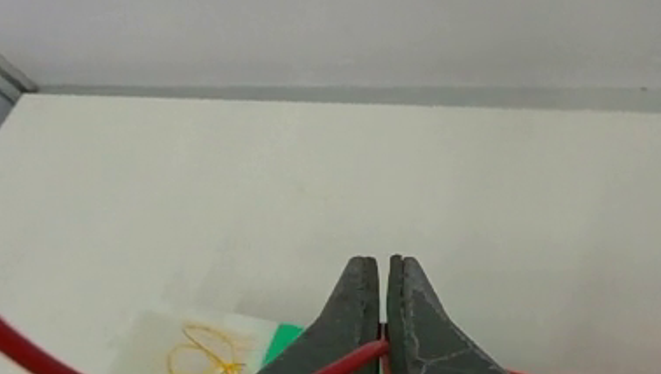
> What's the z-distance of the spot at pixel column 611, row 346 from the camera? Answer in a sentence.
The spot at pixel column 611, row 346 lies at roughly 0.425 metres from the camera.
> What distance separates the spot at pixel column 116, row 182 from the camera? Answer in a sentence.
Seen from the camera, the spot at pixel column 116, row 182 lies at a depth of 0.726 metres.
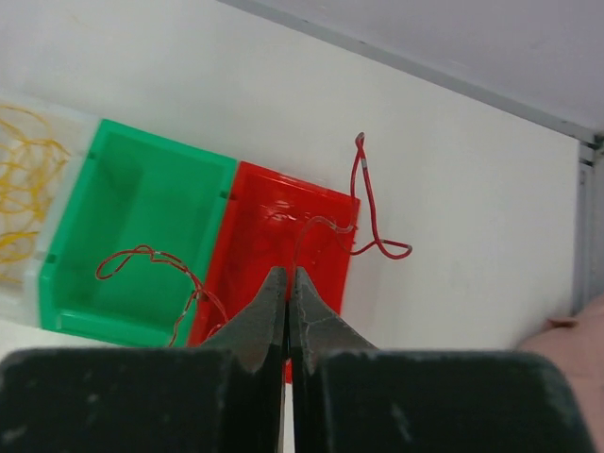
> What's the z-distance of the spot at pixel column 399, row 166 from the camera? Answer in a sentence.
The spot at pixel column 399, row 166 lies at roughly 0.497 metres from the camera.
> What distance separates the spot at pixel column 142, row 241 from the camera? Answer in a sentence.
Seen from the camera, the spot at pixel column 142, row 241 lies at a depth of 0.399 metres.
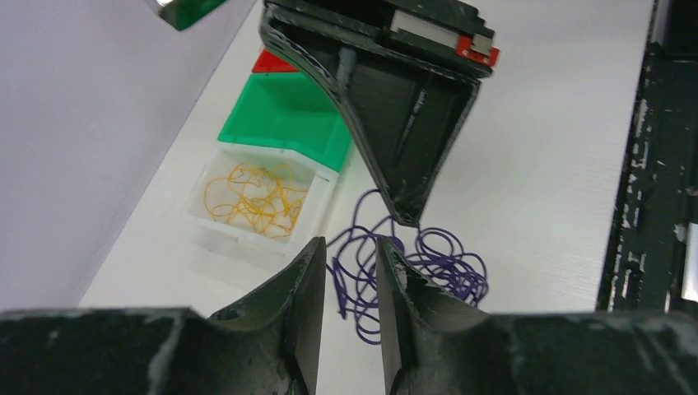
> What's the z-distance of the spot at pixel column 605, row 118 from the camera? Answer in a sentence.
The spot at pixel column 605, row 118 lies at roughly 0.383 metres from the camera.
> What distance separates the spot at pixel column 644, row 70 from the camera? Answer in a sentence.
Seen from the camera, the spot at pixel column 644, row 70 lies at a depth of 0.388 metres.
